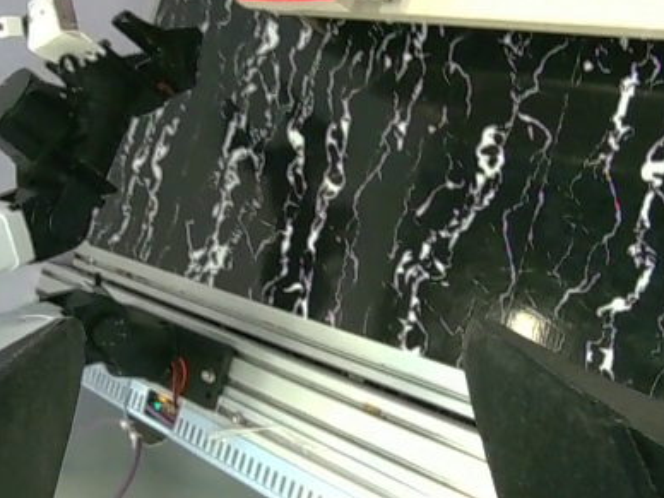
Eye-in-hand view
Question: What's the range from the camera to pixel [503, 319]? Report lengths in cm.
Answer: 53.6 cm

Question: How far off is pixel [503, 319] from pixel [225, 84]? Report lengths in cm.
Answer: 43.8 cm

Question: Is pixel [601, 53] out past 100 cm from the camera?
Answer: no

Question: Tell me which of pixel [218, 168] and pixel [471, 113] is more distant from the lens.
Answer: pixel [218, 168]

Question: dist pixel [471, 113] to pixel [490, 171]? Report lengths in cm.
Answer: 5.8 cm

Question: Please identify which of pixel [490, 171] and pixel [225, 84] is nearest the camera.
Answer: pixel [490, 171]

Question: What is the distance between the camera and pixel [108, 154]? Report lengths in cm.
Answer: 61.4 cm

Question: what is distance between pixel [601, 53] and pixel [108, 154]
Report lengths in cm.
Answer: 43.0 cm

